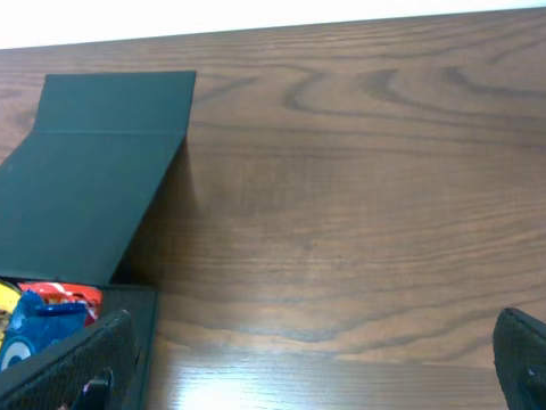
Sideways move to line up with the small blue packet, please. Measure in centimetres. 19.9 to the left
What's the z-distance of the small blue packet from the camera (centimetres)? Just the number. 27.3
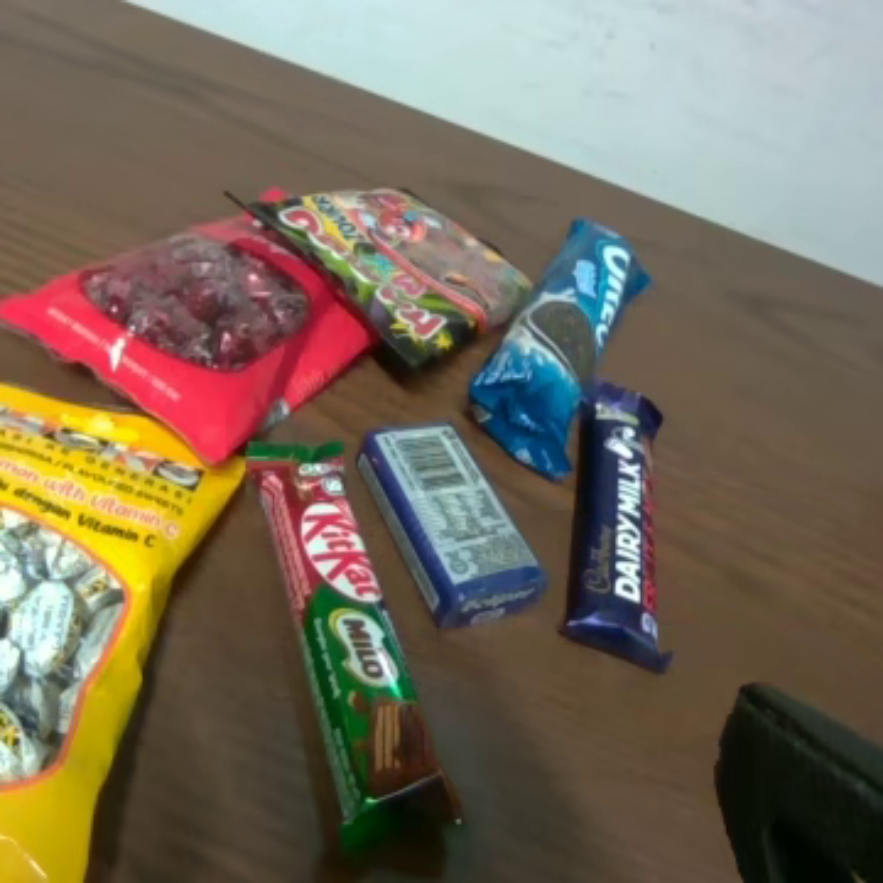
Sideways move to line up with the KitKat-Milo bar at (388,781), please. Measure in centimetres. 1.1 to the right
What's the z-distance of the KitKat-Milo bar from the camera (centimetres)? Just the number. 21.4
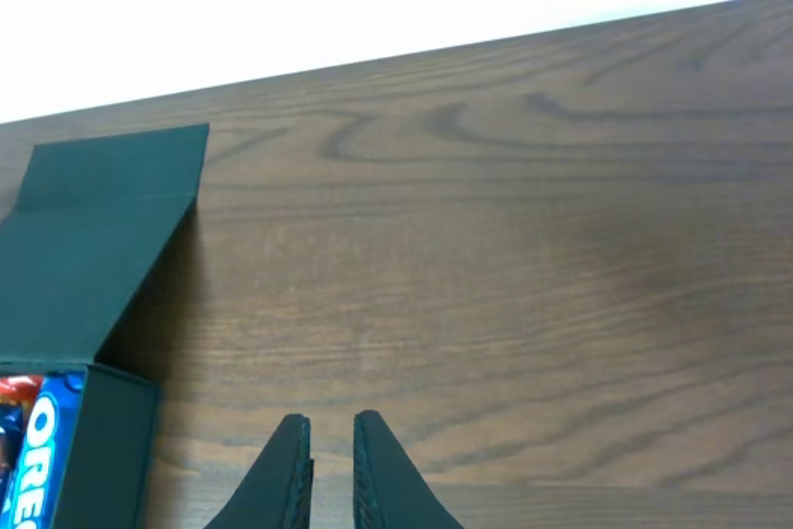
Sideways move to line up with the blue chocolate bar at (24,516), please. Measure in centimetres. 17.2 to the left
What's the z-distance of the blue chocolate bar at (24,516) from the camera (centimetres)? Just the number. 27.7
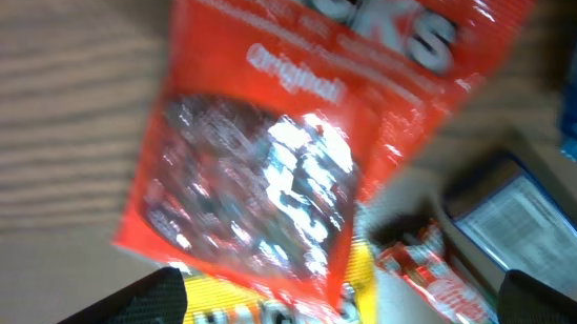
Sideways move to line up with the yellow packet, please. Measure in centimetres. 5.3 to the left
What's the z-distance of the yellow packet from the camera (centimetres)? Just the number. 18.2
